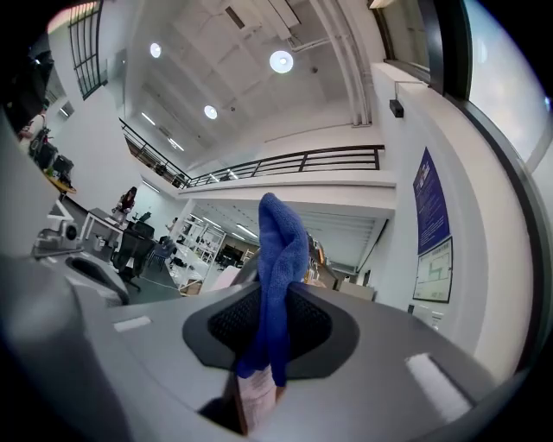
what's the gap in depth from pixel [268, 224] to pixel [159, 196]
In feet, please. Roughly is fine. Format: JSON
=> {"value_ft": 16}
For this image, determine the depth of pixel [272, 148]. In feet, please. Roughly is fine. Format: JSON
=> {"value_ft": 11}
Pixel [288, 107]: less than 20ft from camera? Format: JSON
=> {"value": true}
